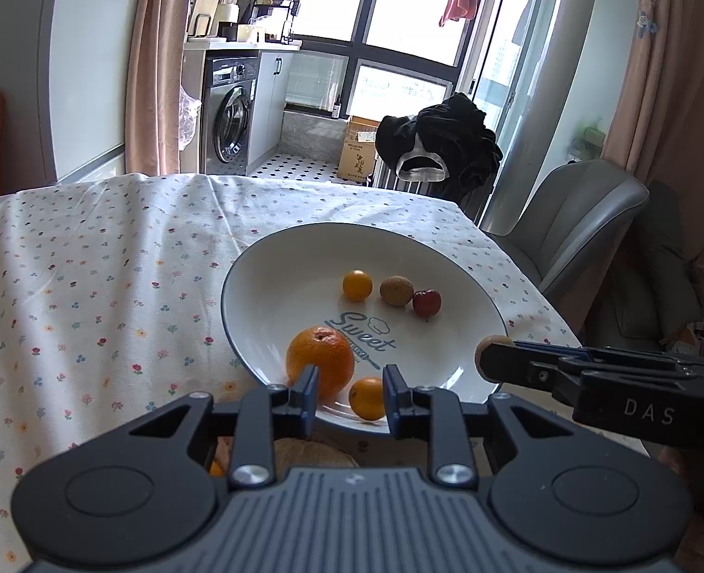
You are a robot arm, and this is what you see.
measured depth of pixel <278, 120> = 2435 mm
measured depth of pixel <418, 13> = 1951 mm
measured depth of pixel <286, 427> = 97 mm
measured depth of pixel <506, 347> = 142 mm
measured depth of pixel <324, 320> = 262 mm
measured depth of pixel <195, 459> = 65 mm
